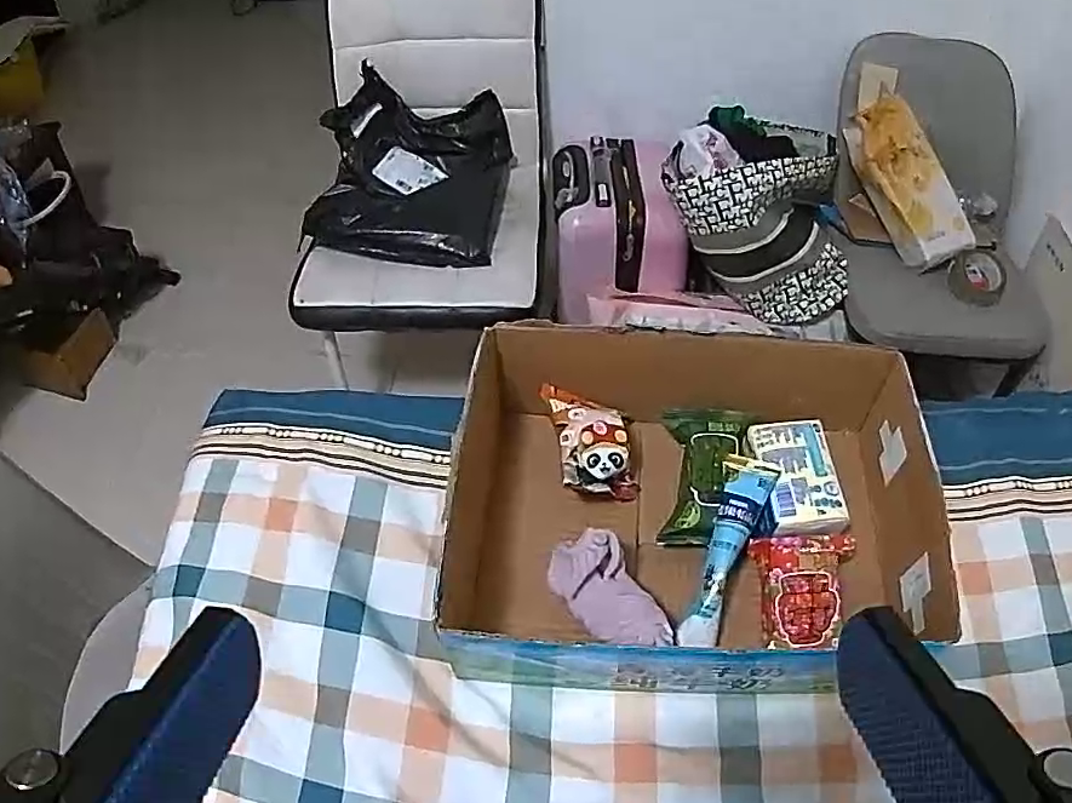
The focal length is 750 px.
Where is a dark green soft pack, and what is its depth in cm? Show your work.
Position in the image: (709, 435)
Endpoints: (703, 547), (708, 410)
Span in pixels = √((708 - 703)² + (547 - 410)²) = 137 px
True span ≈ 11.0 cm
Distance = focal length · true span / span in pixels = 750 · 11.0 / 137 = 60.2 cm
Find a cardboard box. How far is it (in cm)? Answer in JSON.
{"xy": [508, 517], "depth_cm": 58.3}
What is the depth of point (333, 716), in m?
0.464
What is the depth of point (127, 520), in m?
1.420
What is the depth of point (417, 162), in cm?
128.0
